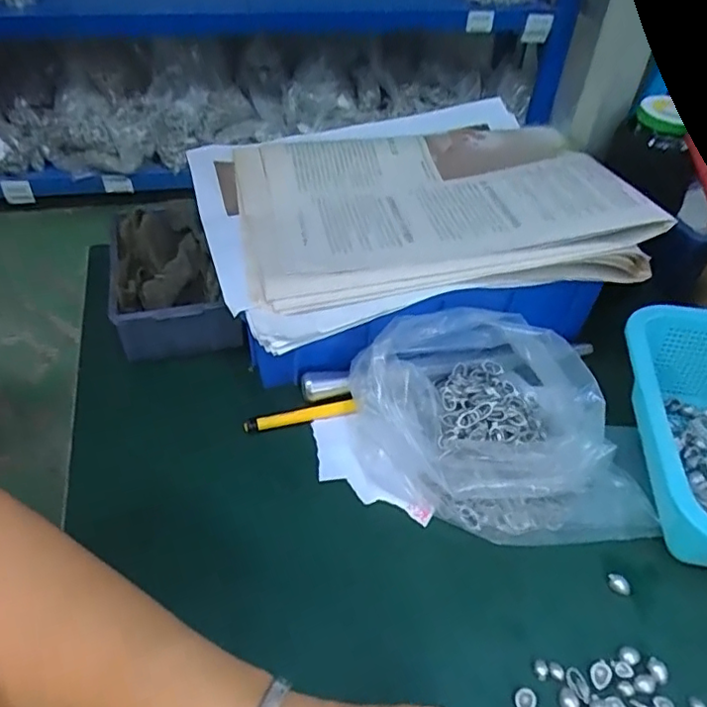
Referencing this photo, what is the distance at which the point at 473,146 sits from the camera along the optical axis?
0.490 metres

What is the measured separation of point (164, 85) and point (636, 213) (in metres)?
1.689

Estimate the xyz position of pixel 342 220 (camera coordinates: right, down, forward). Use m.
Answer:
(-0.008, -0.091, 0.400)

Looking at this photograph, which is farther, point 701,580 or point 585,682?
point 701,580

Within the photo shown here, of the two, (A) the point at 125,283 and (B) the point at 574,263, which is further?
(A) the point at 125,283

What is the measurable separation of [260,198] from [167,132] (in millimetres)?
1764

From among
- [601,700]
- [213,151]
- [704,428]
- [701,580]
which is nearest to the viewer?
[601,700]

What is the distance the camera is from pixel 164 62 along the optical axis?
1722mm

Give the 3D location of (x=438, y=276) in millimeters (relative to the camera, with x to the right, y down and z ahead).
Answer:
(54, -49, 374)

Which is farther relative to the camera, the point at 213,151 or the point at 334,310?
the point at 213,151

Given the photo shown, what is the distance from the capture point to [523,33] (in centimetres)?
158.2

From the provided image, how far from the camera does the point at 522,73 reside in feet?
5.540

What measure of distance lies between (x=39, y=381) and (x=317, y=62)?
3.576 feet

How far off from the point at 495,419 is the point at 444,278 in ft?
0.325

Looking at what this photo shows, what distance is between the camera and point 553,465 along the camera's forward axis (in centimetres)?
37.5

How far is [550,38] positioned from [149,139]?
129.9cm

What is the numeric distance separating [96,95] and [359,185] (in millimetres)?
2045

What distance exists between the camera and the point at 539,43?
1.562 meters

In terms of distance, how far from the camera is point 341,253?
37.5 centimetres

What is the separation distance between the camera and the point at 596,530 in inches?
14.64

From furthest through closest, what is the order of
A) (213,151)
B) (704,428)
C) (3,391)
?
(3,391)
(213,151)
(704,428)

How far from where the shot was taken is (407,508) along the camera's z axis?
382 millimetres

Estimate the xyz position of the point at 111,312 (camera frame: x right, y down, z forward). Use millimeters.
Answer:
(-170, -29, 414)
